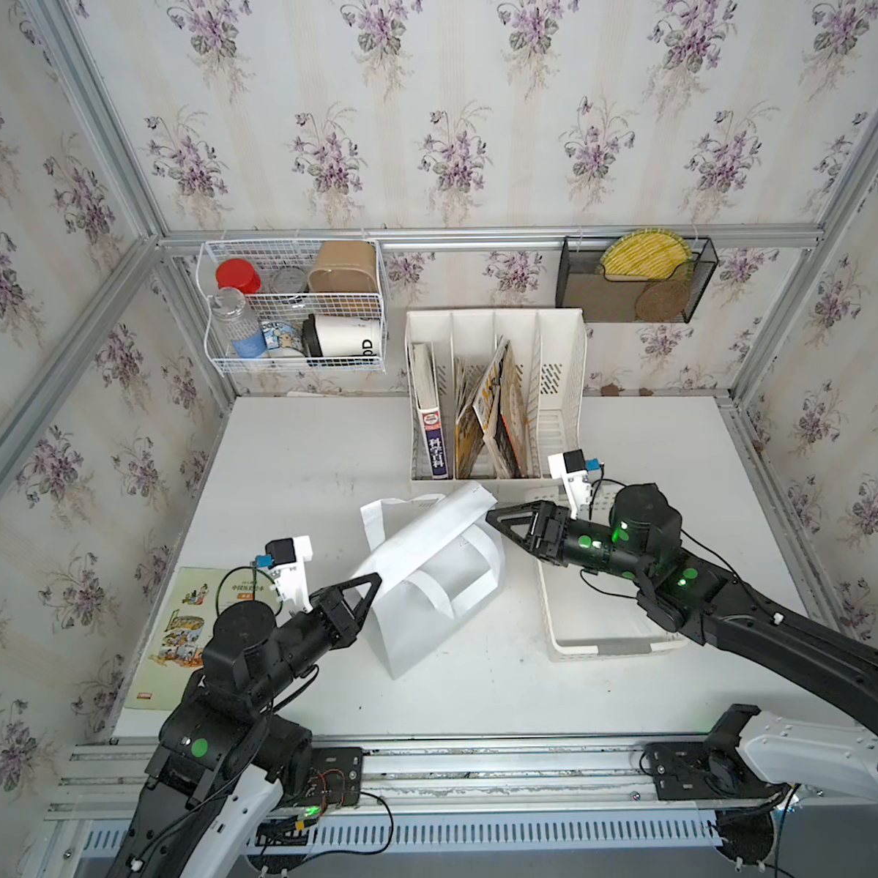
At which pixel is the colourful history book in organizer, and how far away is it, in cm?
(512, 440), 96.3 cm
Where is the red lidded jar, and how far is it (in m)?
(239, 273), 0.930 m
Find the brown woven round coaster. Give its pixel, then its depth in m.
(656, 301), 0.988 m
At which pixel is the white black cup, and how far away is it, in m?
(326, 336), 0.951 m
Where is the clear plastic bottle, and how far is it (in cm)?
(239, 329), 92.9 cm
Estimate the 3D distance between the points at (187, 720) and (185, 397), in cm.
74.7
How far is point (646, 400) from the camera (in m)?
1.24
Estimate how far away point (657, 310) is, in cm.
100.5
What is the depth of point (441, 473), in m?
0.98
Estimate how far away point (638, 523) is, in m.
0.56
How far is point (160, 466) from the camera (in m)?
1.00
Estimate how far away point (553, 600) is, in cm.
83.4
